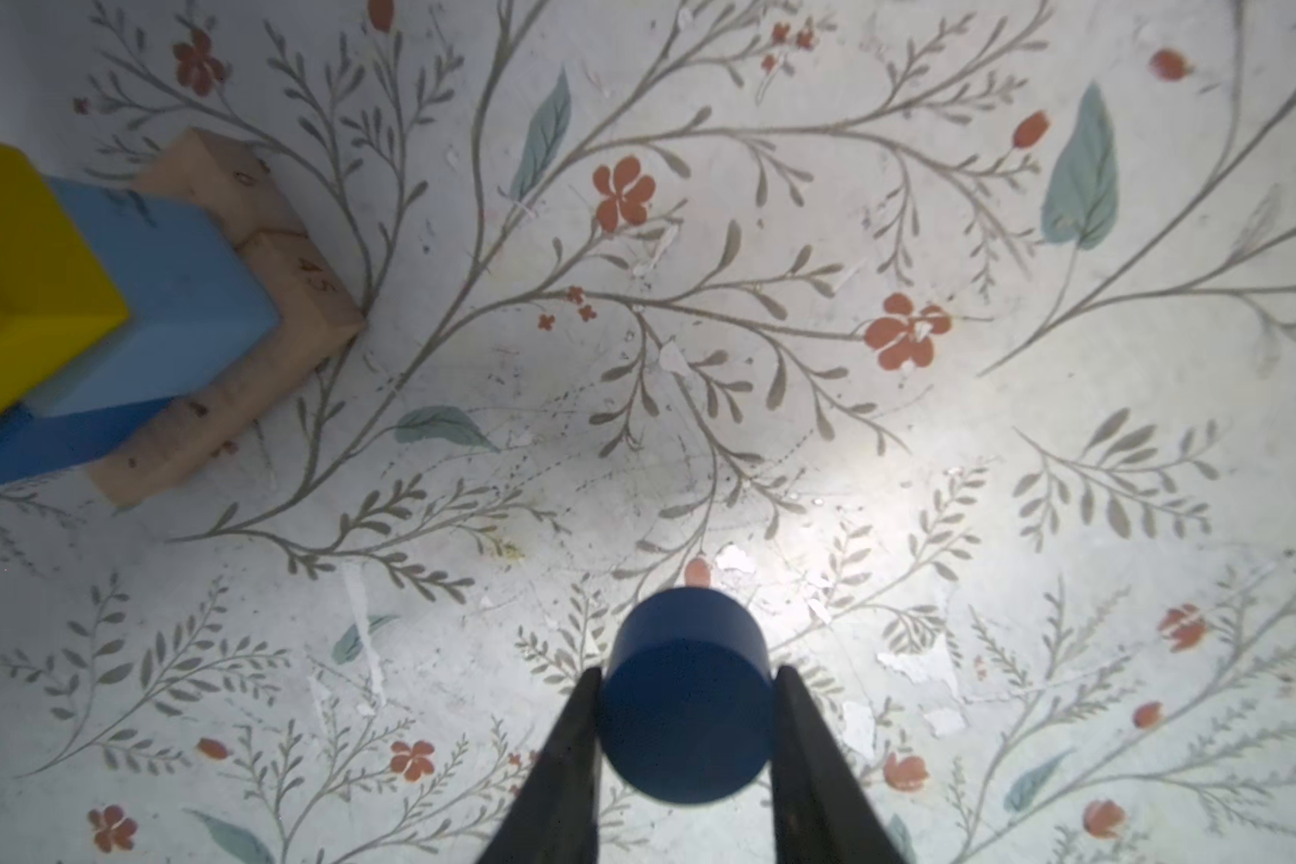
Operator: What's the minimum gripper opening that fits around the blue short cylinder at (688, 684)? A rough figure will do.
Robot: 3 cm
